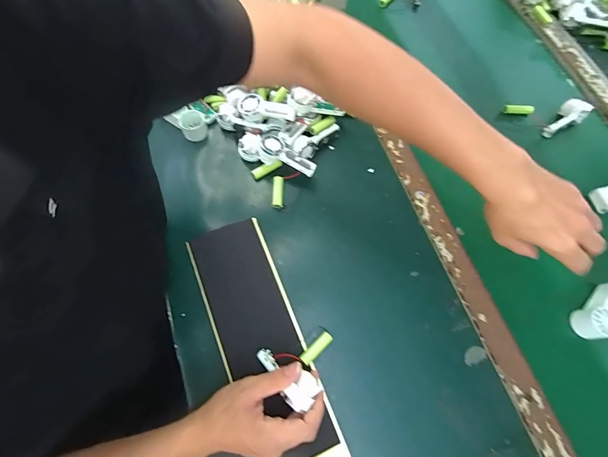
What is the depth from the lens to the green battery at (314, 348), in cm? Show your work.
Opposite edges: (329, 333), (303, 363)
Physical span across the view ~ 5.3 cm
Apparent span = sqrt((329 - 303)**2 + (363 - 333)**2) = 40 px
Focal length ~ 320 px
Distance = focal length * physical span / apparent span = 320 * 5.3 / 40 = 42.4 cm
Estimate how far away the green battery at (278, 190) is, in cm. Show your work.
Opposite edges: (278, 176), (277, 208)
Physical span across the view ~ 5.2 cm
Apparent span = sqrt((278 - 277)**2 + (208 - 176)**2) = 32 px
Distance = focal length * physical span / apparent span = 320 * 5.2 / 32 = 52.0 cm
